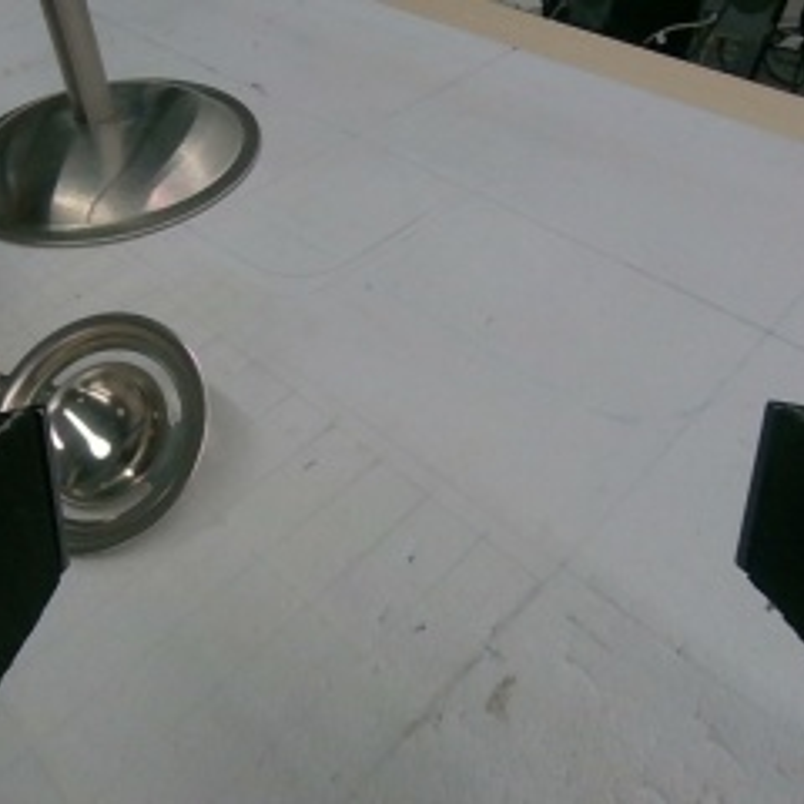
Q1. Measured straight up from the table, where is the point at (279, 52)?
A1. About 0.0 inches.

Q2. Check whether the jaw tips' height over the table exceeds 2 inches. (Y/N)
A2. Y.

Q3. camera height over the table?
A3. About 6.9 inches.

